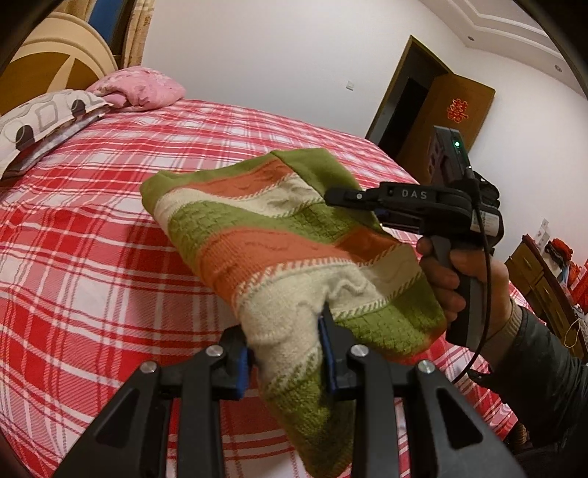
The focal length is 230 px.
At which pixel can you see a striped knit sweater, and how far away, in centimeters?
(272, 243), 12.2 centimeters

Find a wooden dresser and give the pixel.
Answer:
(544, 286)

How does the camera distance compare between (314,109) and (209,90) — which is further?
(314,109)

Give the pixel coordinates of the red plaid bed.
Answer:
[91,258]

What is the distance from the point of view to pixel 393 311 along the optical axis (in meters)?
0.129

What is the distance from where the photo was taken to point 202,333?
0.178 m

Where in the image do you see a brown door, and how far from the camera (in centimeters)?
[455,110], 168.2 centimeters

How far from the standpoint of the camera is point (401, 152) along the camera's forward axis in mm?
2677

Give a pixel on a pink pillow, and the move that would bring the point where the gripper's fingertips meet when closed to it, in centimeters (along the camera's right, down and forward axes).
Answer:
[139, 88], offset (-60.0, -68.1, 43.9)

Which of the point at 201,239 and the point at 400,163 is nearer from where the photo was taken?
the point at 201,239

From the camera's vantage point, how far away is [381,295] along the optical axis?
136 mm

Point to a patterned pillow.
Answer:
(40, 121)

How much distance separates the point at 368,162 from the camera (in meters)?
0.878

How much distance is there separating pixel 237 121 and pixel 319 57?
155.3 centimetres

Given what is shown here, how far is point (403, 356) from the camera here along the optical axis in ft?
0.374

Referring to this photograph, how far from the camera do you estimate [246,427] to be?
0.131 m

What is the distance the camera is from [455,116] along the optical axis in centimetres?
170.7

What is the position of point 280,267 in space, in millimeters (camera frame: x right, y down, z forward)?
(-4, 9, 108)

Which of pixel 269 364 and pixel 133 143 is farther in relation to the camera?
pixel 133 143

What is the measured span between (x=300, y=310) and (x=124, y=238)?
237 mm

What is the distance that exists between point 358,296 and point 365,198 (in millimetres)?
78

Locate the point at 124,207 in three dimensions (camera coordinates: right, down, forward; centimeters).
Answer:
(-23.0, -5.9, 24.9)
